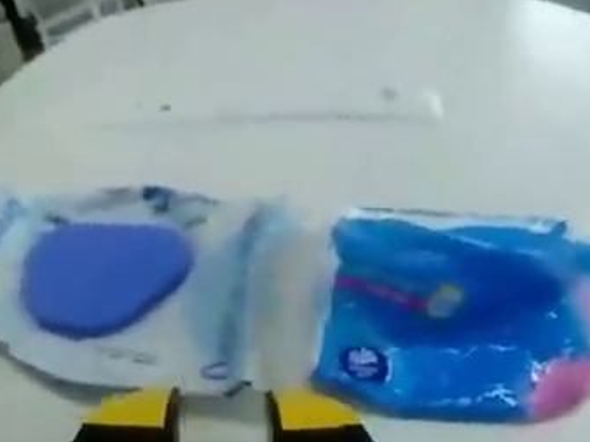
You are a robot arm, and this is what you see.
**Question:** Quick one: how much further out is the blue-patched packet near (x=112, y=285) than point (x=465, y=378)?
[A] 319 mm
[B] 76 mm
[C] 156 mm
[D] 37 mm
**Answer:** D

**Question:** Guess how far point (x=163, y=193) is from the lens.
[A] 361 mm
[B] 219 mm
**Answer:** B

**Question:** Depth-wise, which is further back, point (x=278, y=322) or point (x=428, y=131)?
[A] point (x=278, y=322)
[B] point (x=428, y=131)
**Answer:** B

**Question:** Between point (x=182, y=376) and point (x=489, y=63), which is nearer the lens?
[A] point (x=182, y=376)
[B] point (x=489, y=63)
**Answer:** A

**Question:** How far does the camera sit from point (x=522, y=381)?
[A] 261 mm
[B] 120 mm
[C] 1235 mm
[D] 567 mm
**Answer:** B

